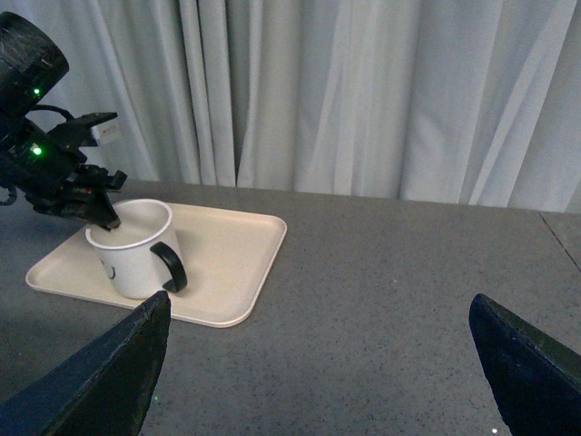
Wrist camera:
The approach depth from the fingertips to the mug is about 24 cm.
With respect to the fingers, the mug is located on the left.
